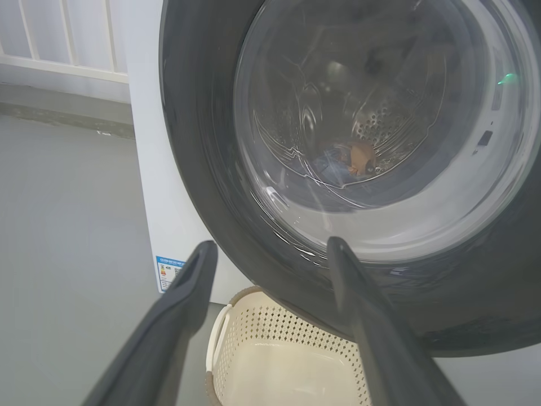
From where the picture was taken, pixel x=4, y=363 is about 45.3 cm away.
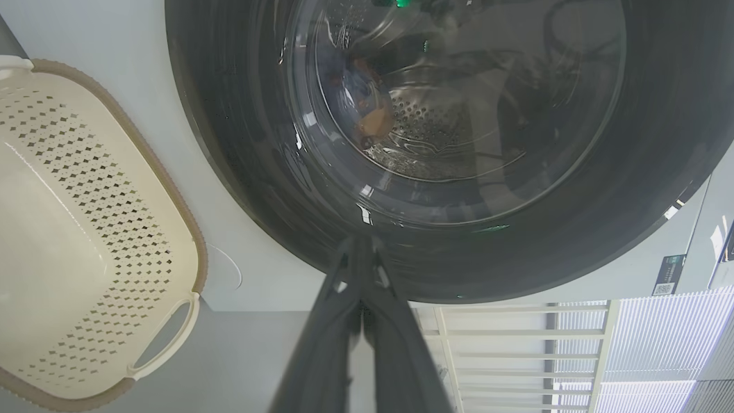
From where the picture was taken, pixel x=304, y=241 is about 38.1 cm away.
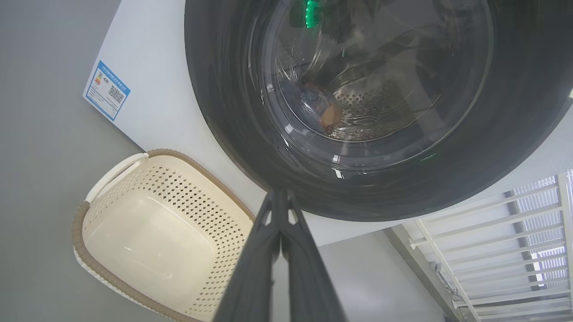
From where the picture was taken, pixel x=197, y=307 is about 39.9 cm away.
